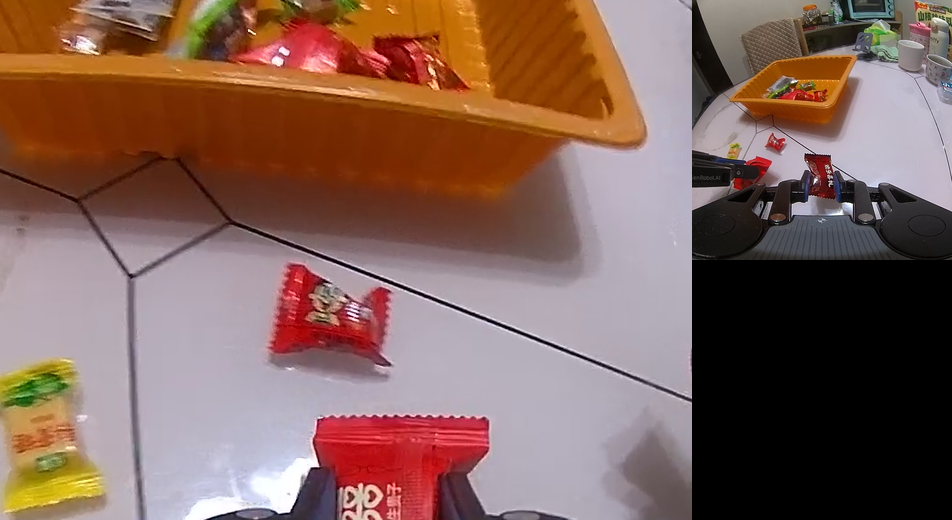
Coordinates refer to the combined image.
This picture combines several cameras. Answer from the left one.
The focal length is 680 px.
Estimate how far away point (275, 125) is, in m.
0.24
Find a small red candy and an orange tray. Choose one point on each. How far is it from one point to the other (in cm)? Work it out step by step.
Small red candy: pixel (329, 319), depth: about 22.0 cm
Orange tray: pixel (318, 146), depth: about 25.2 cm
Offset across the image: about 6.6 cm
Depth offset = 25.2 - 22.0 = 3.2 cm
Total distance = sqrt(offset across the image^2 + depth offset^2) = sqrt(6.6^2 + 3.2^2) = 7.3 cm
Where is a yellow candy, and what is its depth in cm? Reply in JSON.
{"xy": [41, 435], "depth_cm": 18.3}
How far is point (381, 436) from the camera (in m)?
0.16
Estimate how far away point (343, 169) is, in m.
0.27
